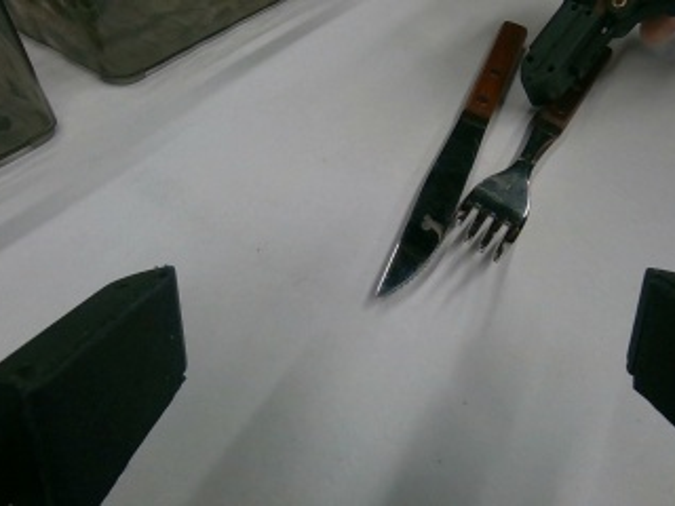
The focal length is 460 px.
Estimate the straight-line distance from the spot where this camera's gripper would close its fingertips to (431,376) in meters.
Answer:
0.039

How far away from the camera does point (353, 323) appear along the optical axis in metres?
0.144

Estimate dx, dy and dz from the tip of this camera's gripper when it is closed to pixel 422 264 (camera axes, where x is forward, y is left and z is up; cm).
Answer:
(4.3, -1.3, 0.3)

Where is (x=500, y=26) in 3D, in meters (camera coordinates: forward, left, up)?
(0.272, -0.100, 0.138)

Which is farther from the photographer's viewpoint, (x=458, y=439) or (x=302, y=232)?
(x=302, y=232)

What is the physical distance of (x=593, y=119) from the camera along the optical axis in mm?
223

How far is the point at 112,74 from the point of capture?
0.642 feet

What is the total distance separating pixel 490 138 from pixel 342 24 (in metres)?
0.111

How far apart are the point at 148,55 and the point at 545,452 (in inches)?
8.38

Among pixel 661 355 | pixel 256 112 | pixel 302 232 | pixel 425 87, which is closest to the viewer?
pixel 661 355

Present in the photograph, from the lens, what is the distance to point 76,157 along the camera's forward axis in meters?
0.174

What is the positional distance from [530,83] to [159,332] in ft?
0.648

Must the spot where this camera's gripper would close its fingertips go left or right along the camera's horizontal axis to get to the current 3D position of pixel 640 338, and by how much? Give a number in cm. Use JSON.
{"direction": "right", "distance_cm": 3.9}

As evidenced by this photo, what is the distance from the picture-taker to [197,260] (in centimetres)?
15.2

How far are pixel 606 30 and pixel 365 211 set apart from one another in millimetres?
138

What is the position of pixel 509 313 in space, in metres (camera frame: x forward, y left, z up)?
(0.151, -0.058, -0.020)

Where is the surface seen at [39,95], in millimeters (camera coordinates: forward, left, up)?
(167, 105, 55)

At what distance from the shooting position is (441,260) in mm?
161

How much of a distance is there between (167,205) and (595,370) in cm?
15.4

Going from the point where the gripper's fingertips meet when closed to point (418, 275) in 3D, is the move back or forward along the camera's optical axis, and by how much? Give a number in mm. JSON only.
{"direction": "forward", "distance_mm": 44}

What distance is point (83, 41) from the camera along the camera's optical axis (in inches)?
7.44

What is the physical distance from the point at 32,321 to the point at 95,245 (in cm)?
2.9

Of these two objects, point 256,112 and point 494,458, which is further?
point 256,112

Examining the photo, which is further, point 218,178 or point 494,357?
point 218,178

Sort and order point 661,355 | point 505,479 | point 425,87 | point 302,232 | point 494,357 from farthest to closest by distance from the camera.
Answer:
1. point 425,87
2. point 302,232
3. point 494,357
4. point 505,479
5. point 661,355

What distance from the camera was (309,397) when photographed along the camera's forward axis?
0.422ft

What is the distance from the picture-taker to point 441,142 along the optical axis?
0.199 meters
